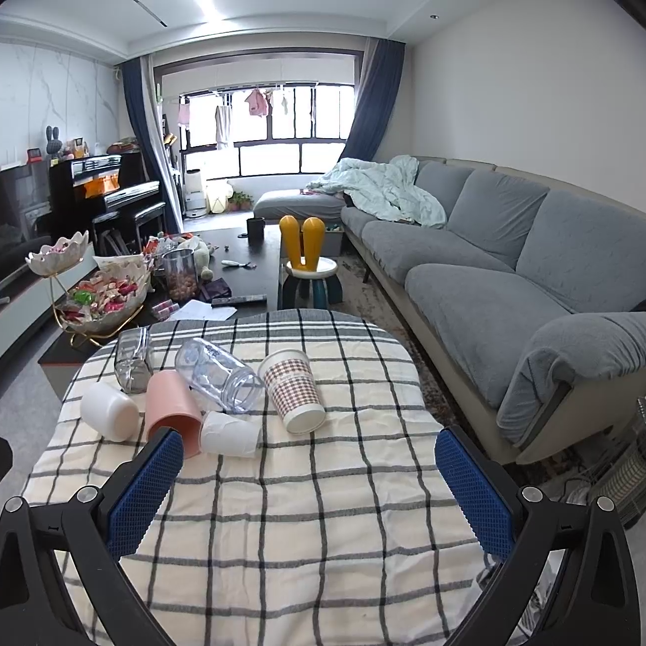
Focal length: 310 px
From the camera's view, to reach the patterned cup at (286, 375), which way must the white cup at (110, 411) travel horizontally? right
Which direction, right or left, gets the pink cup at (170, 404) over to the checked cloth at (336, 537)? right
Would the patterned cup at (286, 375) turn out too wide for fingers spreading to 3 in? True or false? false
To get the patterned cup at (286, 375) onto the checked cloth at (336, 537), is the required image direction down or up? down
